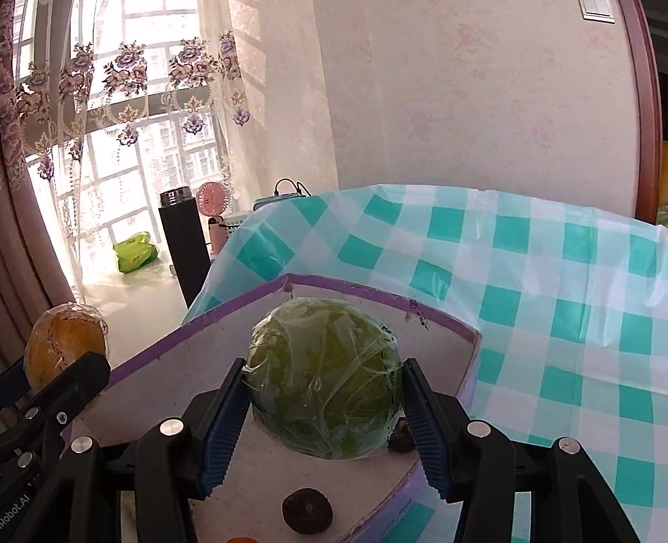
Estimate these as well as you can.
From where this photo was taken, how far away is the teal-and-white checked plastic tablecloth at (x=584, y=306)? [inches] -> 13.8 in.
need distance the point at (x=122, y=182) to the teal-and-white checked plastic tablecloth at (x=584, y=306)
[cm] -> 127.4 cm.
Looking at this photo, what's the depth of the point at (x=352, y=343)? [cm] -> 10.0 cm.
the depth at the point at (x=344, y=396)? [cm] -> 9.1 cm.
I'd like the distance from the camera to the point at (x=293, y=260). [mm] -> 407 mm.
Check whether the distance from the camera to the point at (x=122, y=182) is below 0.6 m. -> Nope.
